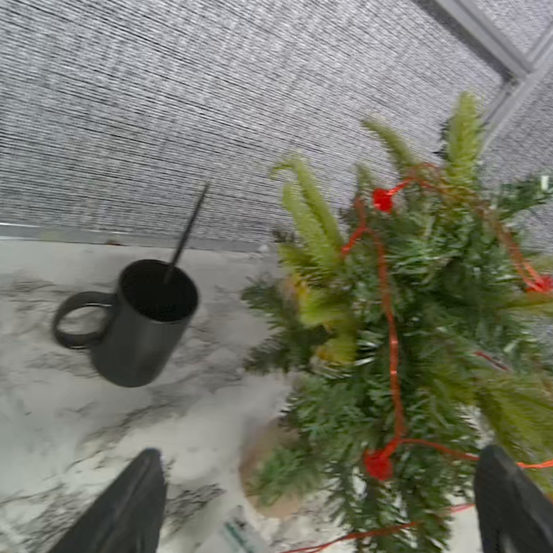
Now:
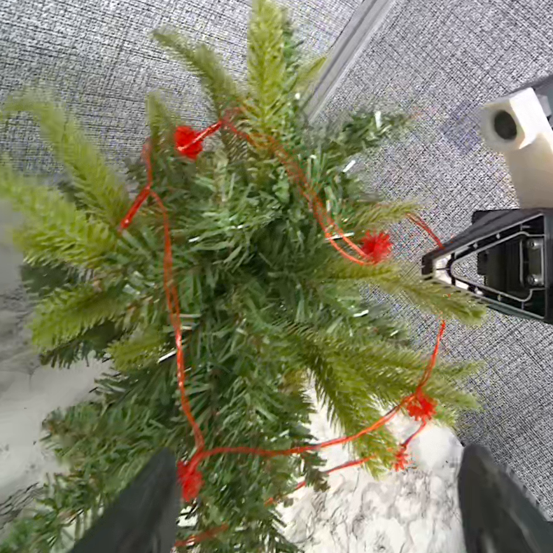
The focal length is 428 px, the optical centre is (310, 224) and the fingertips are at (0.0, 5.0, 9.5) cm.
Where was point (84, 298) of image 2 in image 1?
[321, 297]
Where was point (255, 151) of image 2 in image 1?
[446, 201]
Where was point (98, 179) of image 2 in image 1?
[327, 217]
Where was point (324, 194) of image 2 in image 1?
[499, 240]
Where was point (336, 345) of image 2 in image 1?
[500, 382]
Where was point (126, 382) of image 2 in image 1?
[338, 374]
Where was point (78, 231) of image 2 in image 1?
[321, 249]
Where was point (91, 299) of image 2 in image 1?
[324, 299]
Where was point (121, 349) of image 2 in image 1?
[333, 348]
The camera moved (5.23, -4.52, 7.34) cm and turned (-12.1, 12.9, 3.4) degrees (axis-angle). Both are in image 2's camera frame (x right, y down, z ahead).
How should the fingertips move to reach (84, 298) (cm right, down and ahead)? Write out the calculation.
In image 1: (321, 297)
Lens distortion: small
Without the rotation = (321, 297) rotated by (12.1, -12.9, -3.4) degrees = (225, 208)
Shift in x = 225 - 84 = 141 px
Pixels from centre = 225 - 310 = -85 px
Depth = (focal length * move right - pixels from centre * move ahead) / shift = (428 * 5.23 - (-85) * 7.34) / 141 = (2238.44 - (-623.9)) / 141 = 2862.34 / 141 = 20.3 cm
Right of the camera ≈ -10.7 cm
Down from the camera ≈ 3.3 cm
Offset = (right, down, depth) - fingertips = (-10.7, 3.3, 20.3) - (0.0, 5.0, 9.5) = (-10.7, -1.7, 10.8) cm
Between the fingers? no
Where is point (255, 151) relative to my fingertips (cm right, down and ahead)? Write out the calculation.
In image 1: (446, 201)
Lens distortion: small
Without the rotation = (446, 201) rotated by (12.1, -12.9, -3.4) degrees = (344, 105)
Shift in x = 344 - 255 = 89 px
Pixels from centre = 344 - 310 = 34 px
Depth = (focal length * move right - pixels from centre * move ahead) / shift = (428 * 5.23 - 34 * 7.34) / 89 = (2238.44 - 249.56) / 89 = 1988.88 / 89 = 22.3 cm
Right of the camera ≈ -2.9 cm
Down from the camera ≈ -3.6 cm
Offset = (right, down, depth) - fingertips = (-2.9, -3.6, 22.3) - (0.0, 5.0, 9.5) = (-2.9, -8.6, 12.8) cm
Between the fingers? no
